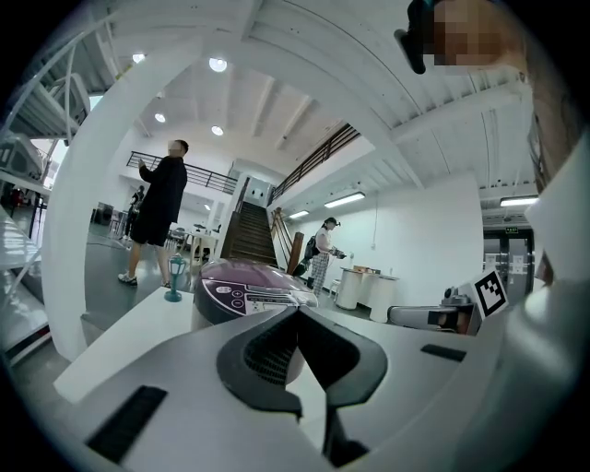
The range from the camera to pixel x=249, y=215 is 5.24 m.
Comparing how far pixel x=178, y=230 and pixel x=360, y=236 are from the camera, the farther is pixel x=178, y=230.
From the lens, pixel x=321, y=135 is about 5.47 m away.
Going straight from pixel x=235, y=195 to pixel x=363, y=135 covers 2.26 m.
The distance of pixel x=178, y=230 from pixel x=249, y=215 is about 2.58 m.
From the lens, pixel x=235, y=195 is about 2.41 m away.
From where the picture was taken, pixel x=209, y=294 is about 0.19 m away.
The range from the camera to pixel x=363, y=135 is 1.39 m.
